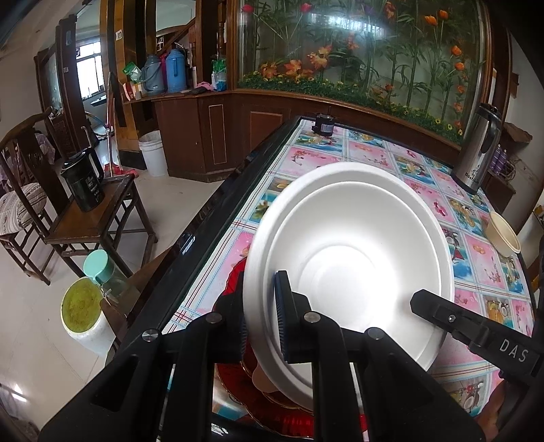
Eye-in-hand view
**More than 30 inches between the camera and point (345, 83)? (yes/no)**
yes

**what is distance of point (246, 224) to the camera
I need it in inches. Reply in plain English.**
In camera coordinates, point (246, 224) has a depth of 11.5 inches.

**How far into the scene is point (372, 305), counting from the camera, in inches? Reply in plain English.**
From where the picture was taken, point (372, 305) is about 5.3 inches away.

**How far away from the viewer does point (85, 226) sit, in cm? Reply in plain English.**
Point (85, 226) is at a depth of 62.9 centimeters.

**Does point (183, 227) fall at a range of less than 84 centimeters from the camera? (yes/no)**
no

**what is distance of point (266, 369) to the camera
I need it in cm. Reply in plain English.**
The range from the camera to point (266, 369) is 8.2 centimeters.

